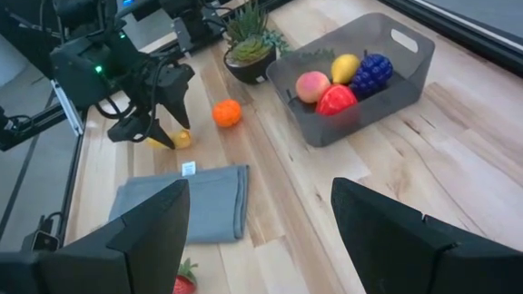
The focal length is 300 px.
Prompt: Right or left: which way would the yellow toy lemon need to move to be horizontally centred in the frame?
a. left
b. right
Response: a

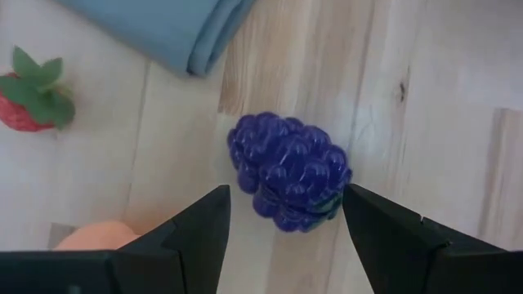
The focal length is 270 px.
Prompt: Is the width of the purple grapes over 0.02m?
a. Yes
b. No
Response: a

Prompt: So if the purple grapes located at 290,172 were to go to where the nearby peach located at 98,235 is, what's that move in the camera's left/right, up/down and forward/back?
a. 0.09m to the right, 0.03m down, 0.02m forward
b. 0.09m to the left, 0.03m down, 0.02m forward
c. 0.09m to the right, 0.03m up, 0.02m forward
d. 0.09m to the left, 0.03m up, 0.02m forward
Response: b

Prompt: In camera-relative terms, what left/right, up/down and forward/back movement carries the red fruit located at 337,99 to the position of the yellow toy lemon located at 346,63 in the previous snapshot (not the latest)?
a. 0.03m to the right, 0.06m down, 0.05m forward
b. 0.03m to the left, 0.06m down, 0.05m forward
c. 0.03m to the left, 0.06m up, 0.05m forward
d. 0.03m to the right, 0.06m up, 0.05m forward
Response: d

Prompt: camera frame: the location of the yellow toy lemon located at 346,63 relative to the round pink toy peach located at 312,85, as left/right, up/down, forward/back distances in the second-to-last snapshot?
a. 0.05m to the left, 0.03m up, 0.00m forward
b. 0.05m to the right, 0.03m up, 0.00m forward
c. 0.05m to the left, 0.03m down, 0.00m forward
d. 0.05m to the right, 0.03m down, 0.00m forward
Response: b

